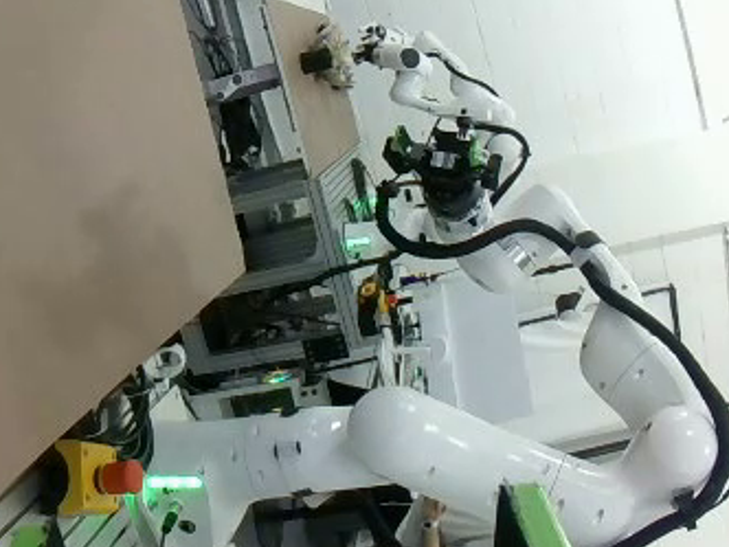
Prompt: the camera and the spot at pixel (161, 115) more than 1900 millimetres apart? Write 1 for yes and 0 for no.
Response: 0

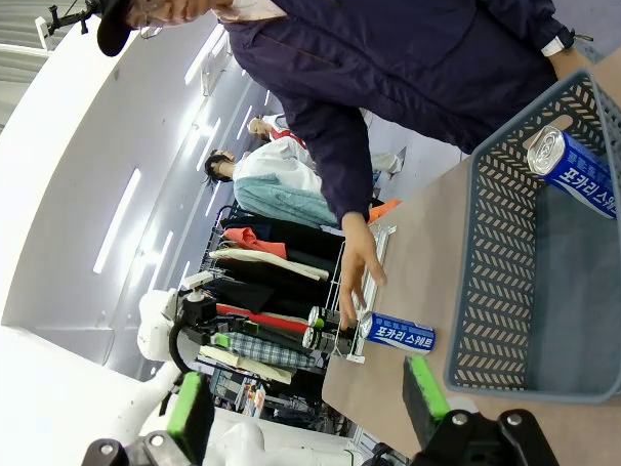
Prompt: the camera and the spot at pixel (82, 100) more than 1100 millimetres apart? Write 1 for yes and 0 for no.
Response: 1

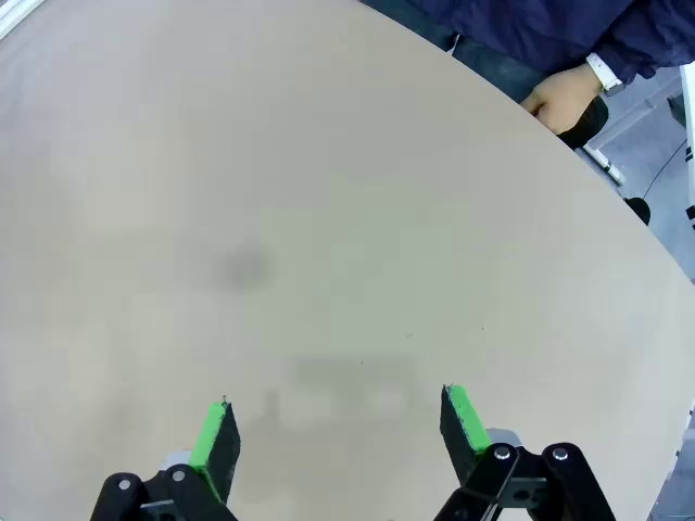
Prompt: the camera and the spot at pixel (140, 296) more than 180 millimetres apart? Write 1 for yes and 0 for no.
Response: 1

